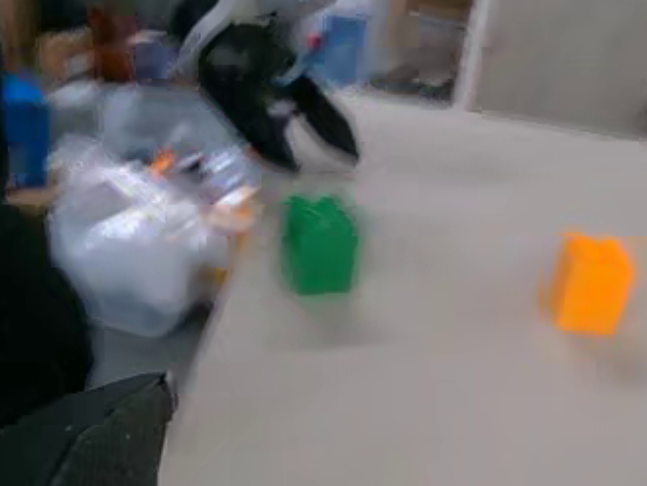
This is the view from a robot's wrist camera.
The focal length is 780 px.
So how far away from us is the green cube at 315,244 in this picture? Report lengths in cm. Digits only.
36.8
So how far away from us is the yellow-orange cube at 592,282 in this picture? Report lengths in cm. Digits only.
36.2
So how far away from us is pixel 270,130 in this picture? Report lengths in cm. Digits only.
49.2
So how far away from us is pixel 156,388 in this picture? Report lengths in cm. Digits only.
10.1
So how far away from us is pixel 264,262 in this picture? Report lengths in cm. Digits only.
40.3
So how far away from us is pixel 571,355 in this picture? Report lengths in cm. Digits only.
35.2
